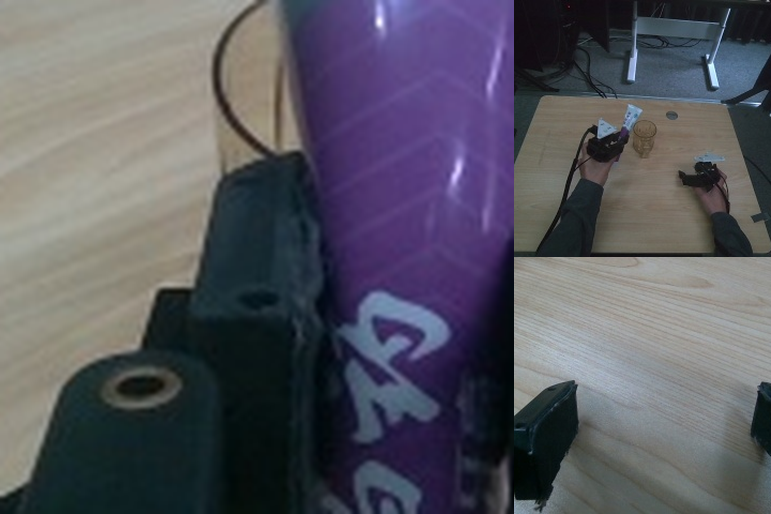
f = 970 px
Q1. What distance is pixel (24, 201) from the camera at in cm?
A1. about 31.6 cm

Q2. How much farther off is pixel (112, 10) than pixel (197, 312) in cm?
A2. about 30.8 cm

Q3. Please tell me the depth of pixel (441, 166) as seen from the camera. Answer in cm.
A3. about 8.4 cm

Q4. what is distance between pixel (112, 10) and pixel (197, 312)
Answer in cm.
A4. about 32.9 cm

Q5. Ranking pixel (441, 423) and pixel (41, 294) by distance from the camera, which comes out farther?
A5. pixel (41, 294)

